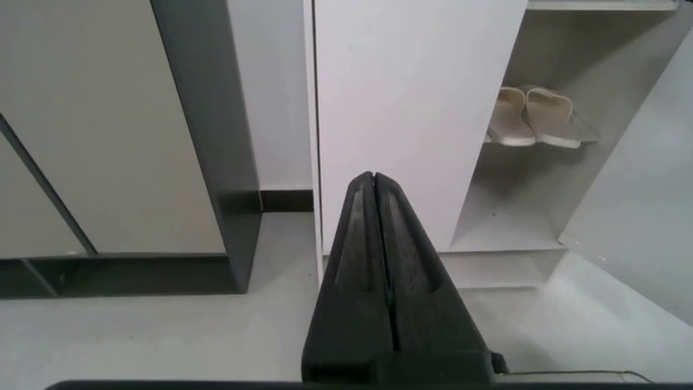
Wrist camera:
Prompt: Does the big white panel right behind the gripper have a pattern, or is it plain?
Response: plain

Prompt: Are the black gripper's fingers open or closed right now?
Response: closed

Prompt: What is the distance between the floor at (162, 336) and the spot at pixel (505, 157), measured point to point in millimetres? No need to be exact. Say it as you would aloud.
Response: Nine hundred forty-seven millimetres

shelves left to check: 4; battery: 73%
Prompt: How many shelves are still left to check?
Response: 4 shelves

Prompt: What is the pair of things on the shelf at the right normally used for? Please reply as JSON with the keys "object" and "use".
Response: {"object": "slippers", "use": "wearing on the feet"}

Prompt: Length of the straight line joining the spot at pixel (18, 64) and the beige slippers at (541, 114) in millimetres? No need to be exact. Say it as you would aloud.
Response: Eight hundred forty-nine millimetres

